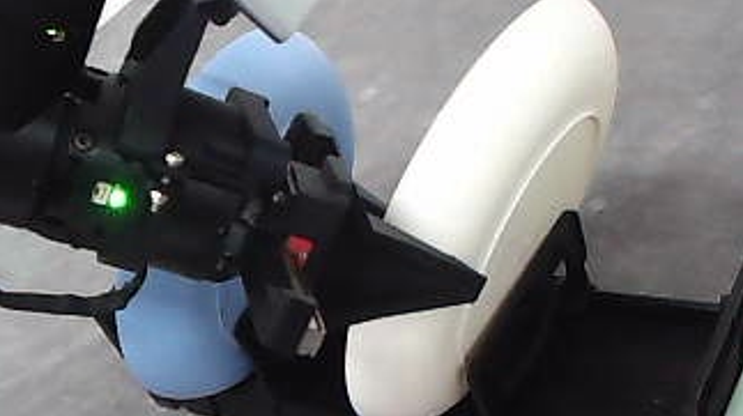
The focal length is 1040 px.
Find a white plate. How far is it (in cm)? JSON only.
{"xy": [507, 155], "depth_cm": 36.6}
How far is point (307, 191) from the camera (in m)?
0.342
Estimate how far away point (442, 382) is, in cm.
41.6
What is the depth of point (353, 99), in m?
0.780
